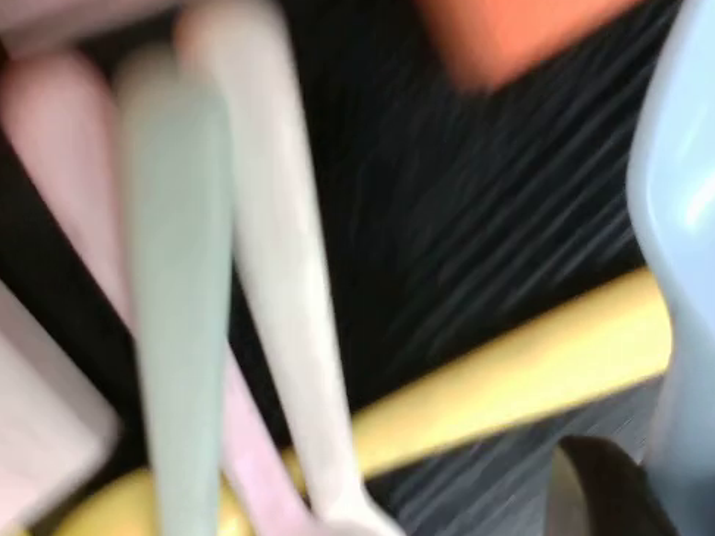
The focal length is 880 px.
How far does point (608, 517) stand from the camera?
90mm

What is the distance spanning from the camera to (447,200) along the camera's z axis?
0.216 metres

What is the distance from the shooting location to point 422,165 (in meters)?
0.214

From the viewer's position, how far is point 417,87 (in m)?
0.210

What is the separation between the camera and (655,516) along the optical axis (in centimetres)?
9.0

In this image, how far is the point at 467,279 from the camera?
22.0 cm

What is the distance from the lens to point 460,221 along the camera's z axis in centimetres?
21.7

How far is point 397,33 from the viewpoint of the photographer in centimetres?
20.7
